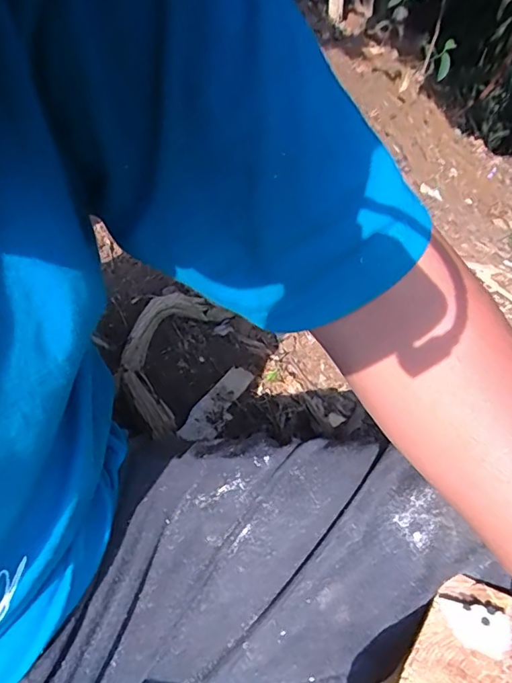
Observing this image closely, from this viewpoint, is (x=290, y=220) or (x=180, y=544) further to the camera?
(x=180, y=544)

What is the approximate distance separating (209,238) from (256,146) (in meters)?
0.043

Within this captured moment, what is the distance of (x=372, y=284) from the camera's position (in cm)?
22.6

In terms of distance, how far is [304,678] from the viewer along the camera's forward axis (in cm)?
34.9

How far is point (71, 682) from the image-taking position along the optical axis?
10.90 inches

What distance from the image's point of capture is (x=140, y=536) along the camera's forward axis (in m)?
0.347

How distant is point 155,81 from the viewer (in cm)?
17.0

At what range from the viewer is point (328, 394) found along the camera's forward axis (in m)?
0.790

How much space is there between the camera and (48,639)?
26.6 cm

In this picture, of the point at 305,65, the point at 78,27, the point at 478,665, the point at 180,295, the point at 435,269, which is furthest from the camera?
the point at 180,295

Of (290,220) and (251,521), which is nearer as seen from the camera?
(290,220)

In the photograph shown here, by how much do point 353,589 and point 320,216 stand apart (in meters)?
0.274

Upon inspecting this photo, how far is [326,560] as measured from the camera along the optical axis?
35.8cm

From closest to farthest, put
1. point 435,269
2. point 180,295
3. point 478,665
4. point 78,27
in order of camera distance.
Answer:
point 78,27 < point 435,269 < point 478,665 < point 180,295

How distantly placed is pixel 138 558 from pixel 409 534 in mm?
194

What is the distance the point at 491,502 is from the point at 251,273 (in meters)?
0.155

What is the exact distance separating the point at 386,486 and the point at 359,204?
0.244 metres

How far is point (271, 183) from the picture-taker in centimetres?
20.0

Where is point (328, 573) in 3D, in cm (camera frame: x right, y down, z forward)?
(5.2, 16.4, 35.7)

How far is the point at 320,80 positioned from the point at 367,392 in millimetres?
148

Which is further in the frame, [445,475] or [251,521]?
[251,521]

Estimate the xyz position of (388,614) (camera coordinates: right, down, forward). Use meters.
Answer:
(0.095, 0.195, 0.361)

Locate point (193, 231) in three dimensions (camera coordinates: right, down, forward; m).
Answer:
(-0.026, -0.046, 0.212)
